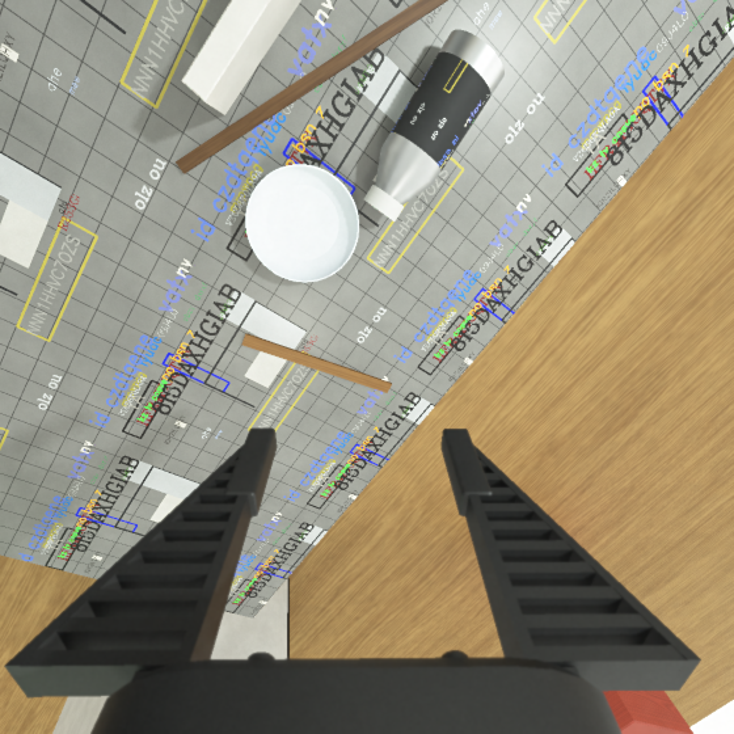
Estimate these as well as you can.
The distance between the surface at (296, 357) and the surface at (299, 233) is 11.5 cm.
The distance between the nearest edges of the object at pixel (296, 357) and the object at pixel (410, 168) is 14.6 cm.
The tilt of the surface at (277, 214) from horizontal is 0°.
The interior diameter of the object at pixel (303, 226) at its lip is 8.7 cm.
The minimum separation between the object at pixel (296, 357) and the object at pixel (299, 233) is 7.0 cm.
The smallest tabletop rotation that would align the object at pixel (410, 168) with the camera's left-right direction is 56°.
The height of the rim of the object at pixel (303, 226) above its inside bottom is 1.7 cm.
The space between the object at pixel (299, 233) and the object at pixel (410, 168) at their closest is 0.8 cm.
